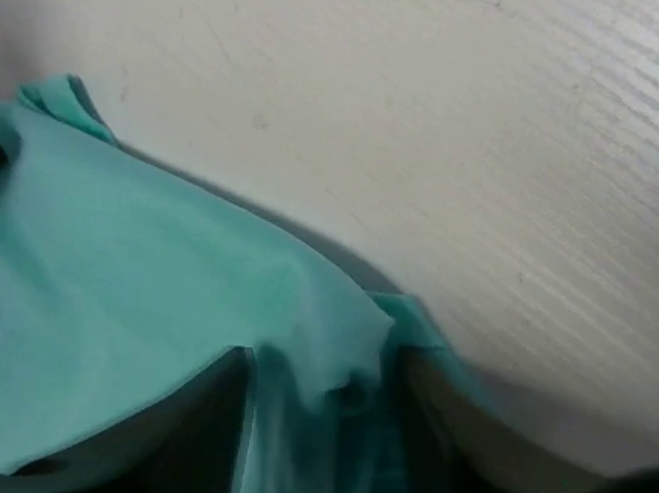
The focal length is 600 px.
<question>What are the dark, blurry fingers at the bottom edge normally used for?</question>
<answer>Gripping and holding things</answer>
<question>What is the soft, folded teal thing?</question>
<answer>A piece of cloth</answer>
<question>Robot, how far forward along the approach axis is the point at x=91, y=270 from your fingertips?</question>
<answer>approx. 0.052 meters</answer>
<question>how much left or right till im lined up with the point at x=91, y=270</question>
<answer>left 0.082 meters</answer>
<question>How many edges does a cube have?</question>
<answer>Twelve</answer>
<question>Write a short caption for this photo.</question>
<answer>Gripper at crumpled fabric on a pale surface</answer>
